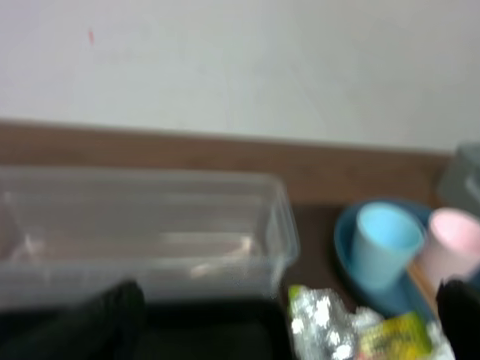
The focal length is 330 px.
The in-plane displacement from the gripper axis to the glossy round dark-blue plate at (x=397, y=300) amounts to 0.13 meters to the right and 0.23 meters down.
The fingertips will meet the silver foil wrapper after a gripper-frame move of 0.04 meters to the right, 0.21 meters down and 0.16 meters forward.
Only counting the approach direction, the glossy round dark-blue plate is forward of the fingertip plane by 0.22 meters.
